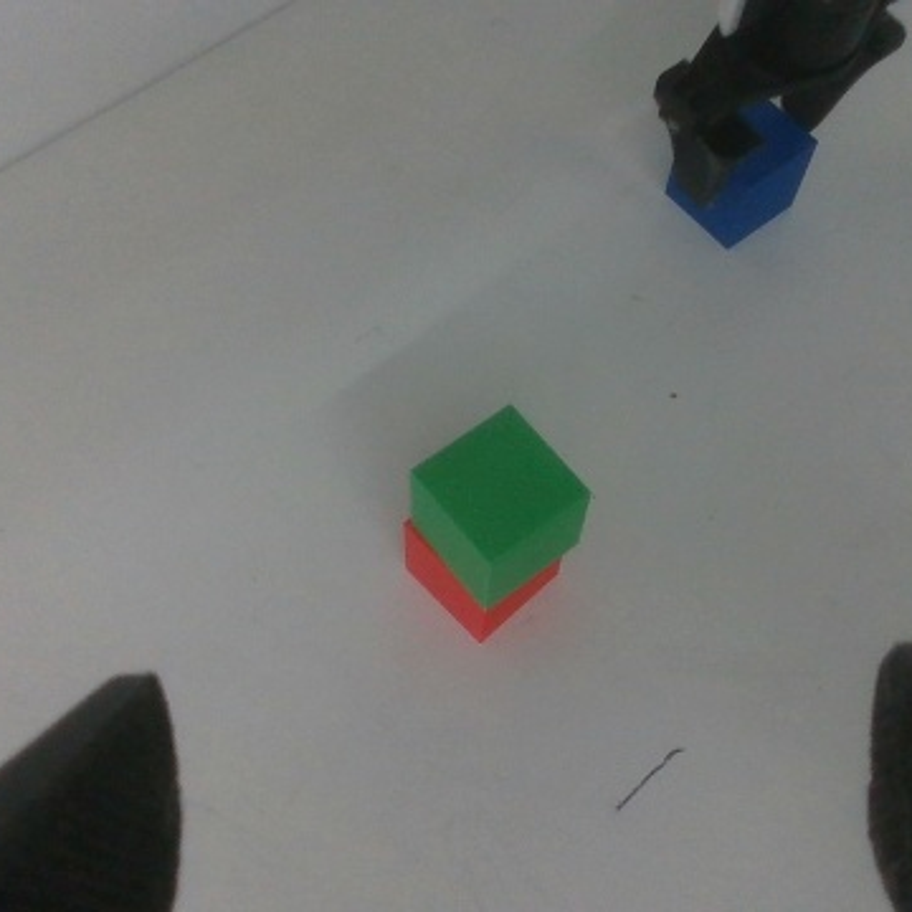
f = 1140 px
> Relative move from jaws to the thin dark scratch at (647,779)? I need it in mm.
About 61 mm to the right, 238 mm down and 303 mm forward.
